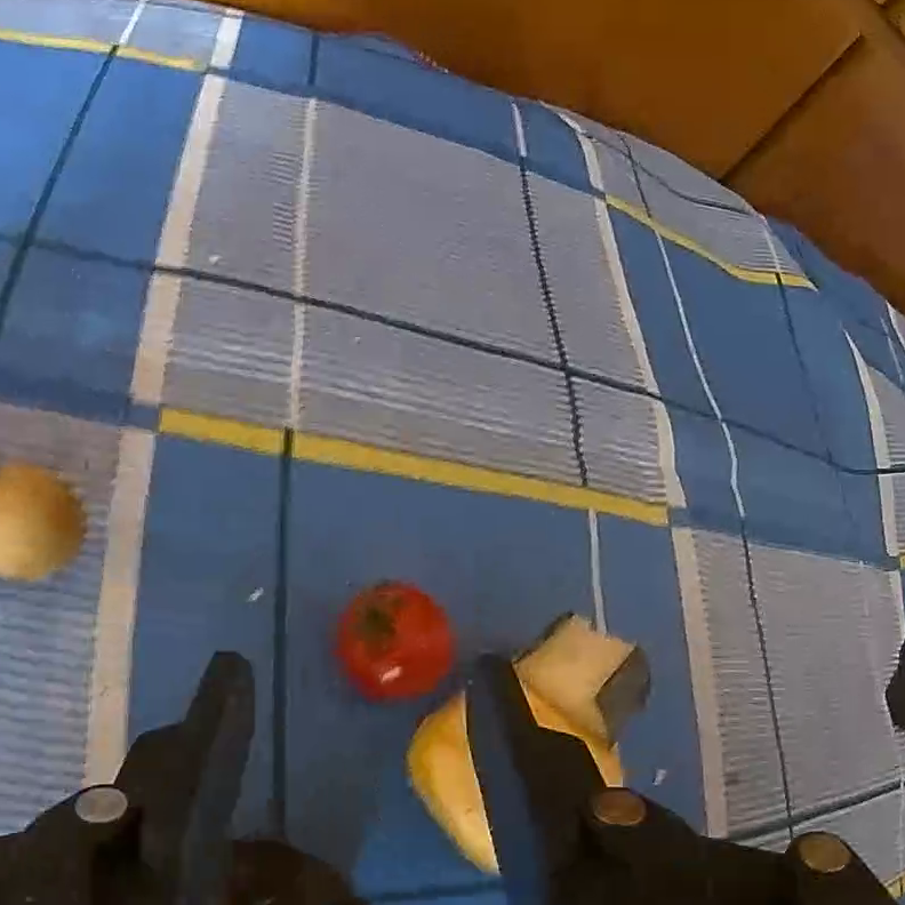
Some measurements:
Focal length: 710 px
(1) If a robot misplaced the small dull tan fruit @ x=26, y=521 onto the glossy red tomato-like fruit @ x=395, y=640's location, which direction in the image fixes it, right or left?
Solution: left
(2) Suppose a robot labels objects in order along a horizontal pass, and the glossy red tomato-like fruit @ x=395, y=640 gets a later label than the small dull tan fruit @ x=26, y=521. Did it start at the left or right?
Solution: left
